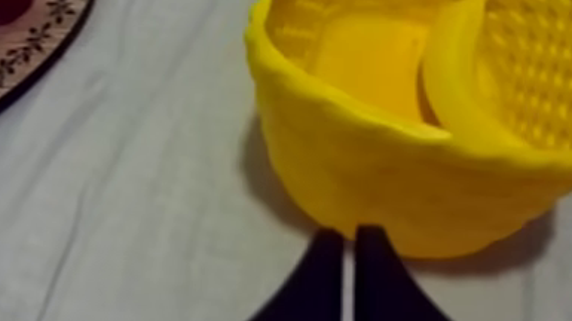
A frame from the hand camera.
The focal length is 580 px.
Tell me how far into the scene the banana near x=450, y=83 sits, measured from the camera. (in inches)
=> 14.0 in
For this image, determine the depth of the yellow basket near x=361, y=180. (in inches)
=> 9.2 in
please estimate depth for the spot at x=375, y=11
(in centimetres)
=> 40.0 cm
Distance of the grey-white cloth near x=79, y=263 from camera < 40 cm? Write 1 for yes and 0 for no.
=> 1
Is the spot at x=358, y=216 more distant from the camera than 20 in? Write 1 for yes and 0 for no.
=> 0
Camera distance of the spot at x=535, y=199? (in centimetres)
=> 22.6 cm
